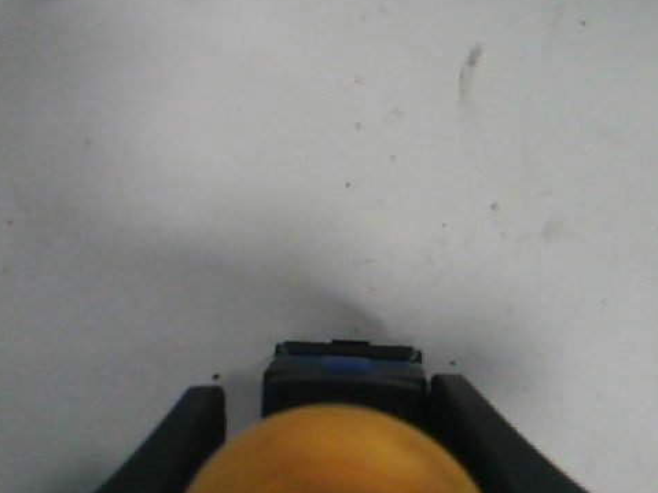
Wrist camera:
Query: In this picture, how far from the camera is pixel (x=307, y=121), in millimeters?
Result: Estimated at 163 mm.
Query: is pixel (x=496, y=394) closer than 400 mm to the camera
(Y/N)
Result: Y
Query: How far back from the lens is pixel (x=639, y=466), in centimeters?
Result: Close to 15.8 cm.
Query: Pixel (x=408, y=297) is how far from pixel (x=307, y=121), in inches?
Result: Roughly 1.9 in.
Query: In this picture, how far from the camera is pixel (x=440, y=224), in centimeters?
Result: I'd say 16.1 cm.
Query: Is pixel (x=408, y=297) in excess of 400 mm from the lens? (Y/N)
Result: N
